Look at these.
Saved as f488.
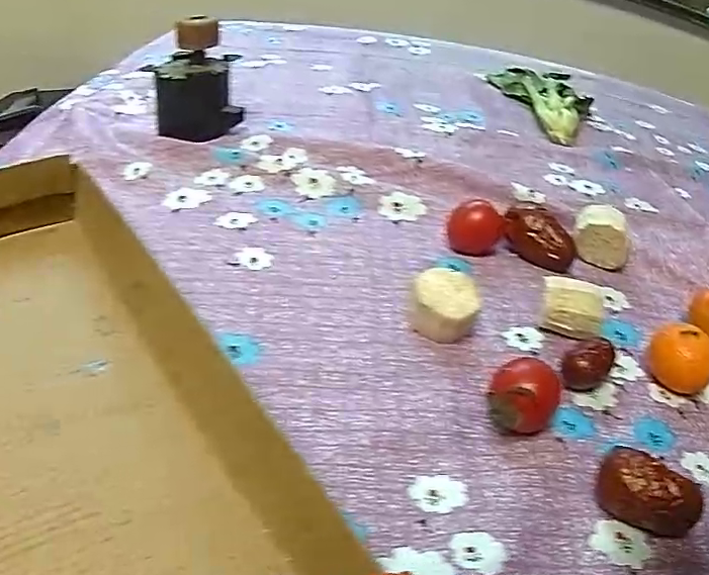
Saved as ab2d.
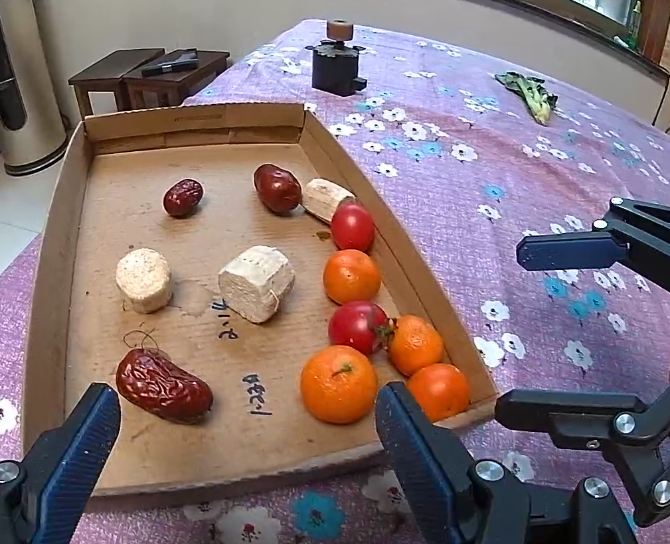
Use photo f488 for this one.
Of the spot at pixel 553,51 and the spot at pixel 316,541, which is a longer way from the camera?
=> the spot at pixel 553,51
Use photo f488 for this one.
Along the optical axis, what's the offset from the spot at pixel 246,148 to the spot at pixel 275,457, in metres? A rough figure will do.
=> -0.26 metres
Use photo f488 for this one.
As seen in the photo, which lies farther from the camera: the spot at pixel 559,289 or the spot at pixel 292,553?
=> the spot at pixel 559,289
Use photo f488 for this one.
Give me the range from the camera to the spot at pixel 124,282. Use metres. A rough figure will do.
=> 0.29 metres
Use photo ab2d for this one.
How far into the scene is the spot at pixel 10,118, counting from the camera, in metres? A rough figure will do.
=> 1.32 metres
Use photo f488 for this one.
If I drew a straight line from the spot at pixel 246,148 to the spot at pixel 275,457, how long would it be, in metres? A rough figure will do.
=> 0.31 metres
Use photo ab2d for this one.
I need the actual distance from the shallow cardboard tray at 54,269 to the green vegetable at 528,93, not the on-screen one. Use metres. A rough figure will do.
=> 0.66 metres
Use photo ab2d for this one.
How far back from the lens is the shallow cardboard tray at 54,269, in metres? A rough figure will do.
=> 0.19 metres
